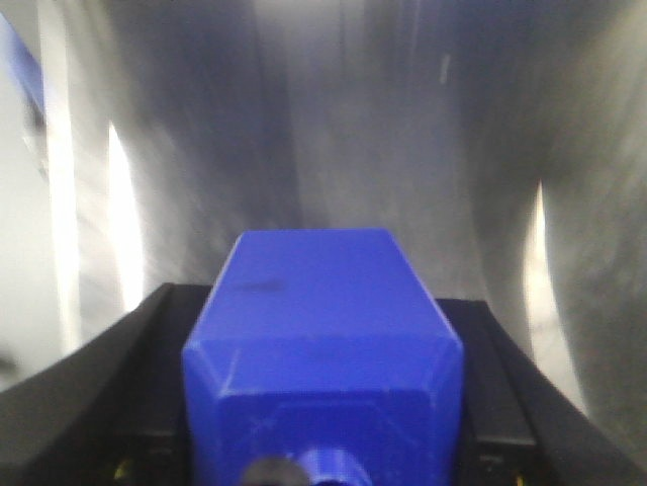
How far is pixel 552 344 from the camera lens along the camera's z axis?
0.302 meters

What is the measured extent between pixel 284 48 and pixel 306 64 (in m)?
0.018

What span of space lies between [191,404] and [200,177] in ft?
0.771

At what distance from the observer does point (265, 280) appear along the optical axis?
98 millimetres

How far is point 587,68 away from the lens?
1.186 ft

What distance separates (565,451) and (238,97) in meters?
0.285

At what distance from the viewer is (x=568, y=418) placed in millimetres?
75

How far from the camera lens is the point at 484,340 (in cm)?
9.4

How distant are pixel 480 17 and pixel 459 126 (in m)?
0.089

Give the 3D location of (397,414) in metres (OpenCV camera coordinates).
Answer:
(0.012, 0.027, 0.070)

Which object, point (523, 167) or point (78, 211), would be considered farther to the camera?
point (523, 167)

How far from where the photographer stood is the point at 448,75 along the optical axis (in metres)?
0.347

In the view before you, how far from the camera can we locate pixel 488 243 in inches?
12.39

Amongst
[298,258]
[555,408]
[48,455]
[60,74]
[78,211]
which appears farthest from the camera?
[60,74]

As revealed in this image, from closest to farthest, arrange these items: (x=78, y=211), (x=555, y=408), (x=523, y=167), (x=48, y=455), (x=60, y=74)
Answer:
1. (x=48, y=455)
2. (x=555, y=408)
3. (x=78, y=211)
4. (x=60, y=74)
5. (x=523, y=167)

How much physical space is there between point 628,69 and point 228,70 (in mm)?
291

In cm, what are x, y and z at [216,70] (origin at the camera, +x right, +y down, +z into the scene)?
(-6.0, -9.6, 32.1)

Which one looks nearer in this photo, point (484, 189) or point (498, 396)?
point (498, 396)

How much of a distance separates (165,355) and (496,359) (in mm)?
59

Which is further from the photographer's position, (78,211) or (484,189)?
(484,189)

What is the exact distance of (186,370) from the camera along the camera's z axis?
7.4cm

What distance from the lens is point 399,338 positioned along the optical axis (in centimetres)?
7.6

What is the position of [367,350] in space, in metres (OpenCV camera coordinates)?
(0.009, 0.020, 0.074)
